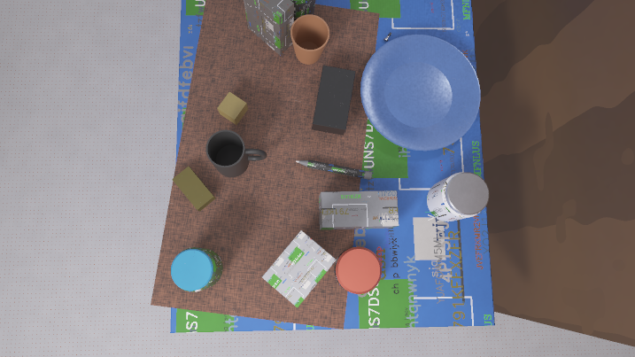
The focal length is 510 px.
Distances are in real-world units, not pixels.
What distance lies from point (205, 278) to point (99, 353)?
1028 millimetres

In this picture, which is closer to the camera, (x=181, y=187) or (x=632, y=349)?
(x=181, y=187)

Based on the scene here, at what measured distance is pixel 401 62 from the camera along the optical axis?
1.027 m

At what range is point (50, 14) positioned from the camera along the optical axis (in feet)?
5.864

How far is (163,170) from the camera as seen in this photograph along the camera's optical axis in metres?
1.725

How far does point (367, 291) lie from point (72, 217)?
3.882 feet

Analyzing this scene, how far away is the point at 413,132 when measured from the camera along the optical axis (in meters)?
1.002

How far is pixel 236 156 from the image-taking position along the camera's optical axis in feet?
3.206

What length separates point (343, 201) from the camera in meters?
0.909

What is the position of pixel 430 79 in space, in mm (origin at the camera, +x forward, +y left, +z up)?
(1026, -230, 201)

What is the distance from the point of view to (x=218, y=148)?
3.145 feet

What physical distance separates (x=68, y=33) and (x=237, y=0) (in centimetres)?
104.6

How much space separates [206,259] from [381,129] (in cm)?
41.1

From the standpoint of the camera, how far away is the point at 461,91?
40.15 inches

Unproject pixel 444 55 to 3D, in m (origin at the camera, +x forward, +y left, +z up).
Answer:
(1.026, -0.257, 0.249)

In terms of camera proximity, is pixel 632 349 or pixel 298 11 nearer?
pixel 298 11
